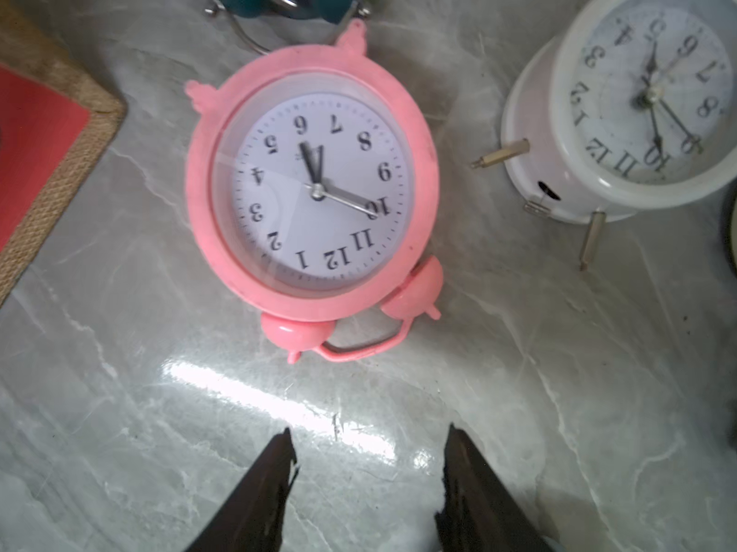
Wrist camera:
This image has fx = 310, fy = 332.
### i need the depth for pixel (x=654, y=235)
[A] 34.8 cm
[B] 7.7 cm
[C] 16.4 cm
[C] 16.4 cm

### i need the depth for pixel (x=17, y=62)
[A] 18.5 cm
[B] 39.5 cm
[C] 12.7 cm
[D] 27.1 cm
[C] 12.7 cm

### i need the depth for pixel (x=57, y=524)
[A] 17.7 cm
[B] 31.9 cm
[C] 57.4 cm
[A] 17.7 cm

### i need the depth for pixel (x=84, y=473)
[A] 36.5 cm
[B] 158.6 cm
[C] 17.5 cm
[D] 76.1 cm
[C] 17.5 cm

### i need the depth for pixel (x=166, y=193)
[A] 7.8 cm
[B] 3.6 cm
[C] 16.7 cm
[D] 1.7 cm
[C] 16.7 cm

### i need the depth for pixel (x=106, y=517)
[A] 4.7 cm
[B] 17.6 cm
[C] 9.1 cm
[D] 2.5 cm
[B] 17.6 cm

